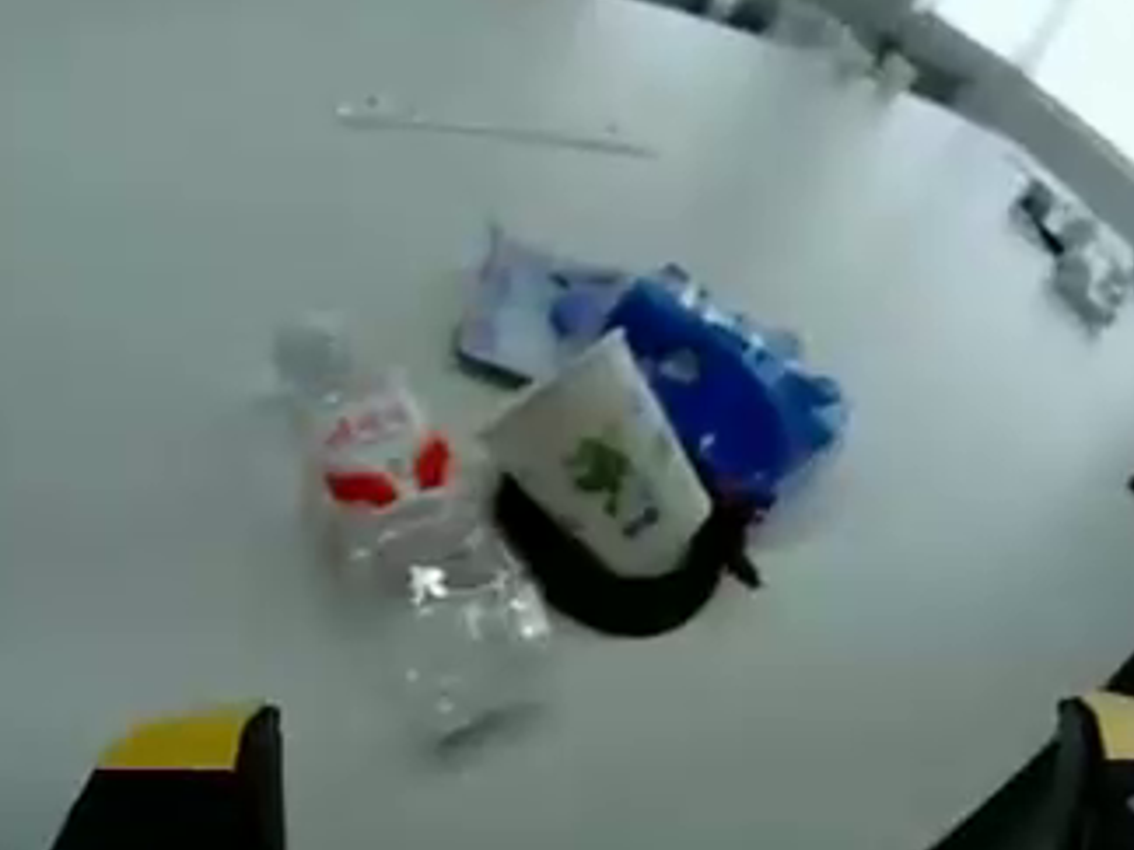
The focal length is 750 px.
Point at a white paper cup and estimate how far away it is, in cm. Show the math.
Pixel: (586, 442)
Edge pixels: (547, 382), (680, 562)
Size in the image = √((680 − 547)² + (562 − 382)²) = 224 px
True size ≈ 8.8 cm
Distance from the camera = focal length × true size / size in the image = 750 × 8.8 / 224 = 29.5 cm
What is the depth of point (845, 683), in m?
0.318
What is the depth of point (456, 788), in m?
0.222
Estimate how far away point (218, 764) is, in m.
0.080
